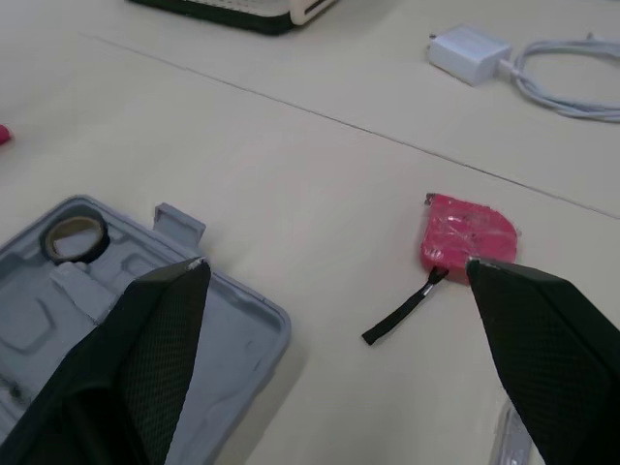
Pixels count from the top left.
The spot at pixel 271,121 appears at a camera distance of 34 cm.
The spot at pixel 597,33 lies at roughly 42 cm from the camera.
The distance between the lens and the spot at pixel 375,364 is 21 cm.
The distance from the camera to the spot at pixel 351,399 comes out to 20 cm.
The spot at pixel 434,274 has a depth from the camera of 23 cm.
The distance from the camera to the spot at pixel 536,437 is 7 cm.
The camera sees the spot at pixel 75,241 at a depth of 26 cm.
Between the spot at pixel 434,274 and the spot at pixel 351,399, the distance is 9 cm.
